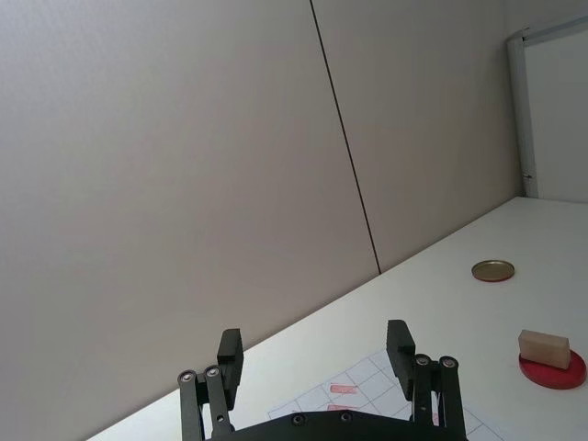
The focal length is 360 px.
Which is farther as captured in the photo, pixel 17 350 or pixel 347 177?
pixel 347 177

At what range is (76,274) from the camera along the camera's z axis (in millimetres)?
453

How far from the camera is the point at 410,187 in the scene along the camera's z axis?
681 mm

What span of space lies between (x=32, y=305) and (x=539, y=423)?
1.871ft

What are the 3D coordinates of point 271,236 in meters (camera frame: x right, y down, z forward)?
(-0.037, 0.034, 0.567)

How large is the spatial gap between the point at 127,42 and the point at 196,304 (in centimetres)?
36.0

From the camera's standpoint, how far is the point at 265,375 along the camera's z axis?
1.631ft

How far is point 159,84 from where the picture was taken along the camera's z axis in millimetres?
468

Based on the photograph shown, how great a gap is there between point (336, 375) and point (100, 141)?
1.381ft

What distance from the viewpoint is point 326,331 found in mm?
554

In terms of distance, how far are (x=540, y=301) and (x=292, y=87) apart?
471mm

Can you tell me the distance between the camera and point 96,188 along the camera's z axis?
17.76 inches

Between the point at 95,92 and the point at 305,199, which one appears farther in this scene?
the point at 305,199

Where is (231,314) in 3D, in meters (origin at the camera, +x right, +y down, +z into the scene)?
(-0.098, 0.153, 0.553)

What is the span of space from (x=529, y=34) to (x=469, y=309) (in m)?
0.550

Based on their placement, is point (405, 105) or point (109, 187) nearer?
point (109, 187)

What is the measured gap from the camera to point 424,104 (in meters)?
0.672

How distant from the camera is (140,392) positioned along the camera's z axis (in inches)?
19.88

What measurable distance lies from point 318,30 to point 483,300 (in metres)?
0.479

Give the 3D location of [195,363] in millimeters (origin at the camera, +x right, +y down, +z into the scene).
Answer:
(-149, 221, 536)

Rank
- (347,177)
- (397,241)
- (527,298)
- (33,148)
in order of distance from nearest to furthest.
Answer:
(33,148), (527,298), (347,177), (397,241)

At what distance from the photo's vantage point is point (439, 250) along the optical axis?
693 millimetres

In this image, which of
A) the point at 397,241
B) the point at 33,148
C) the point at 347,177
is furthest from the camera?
the point at 397,241
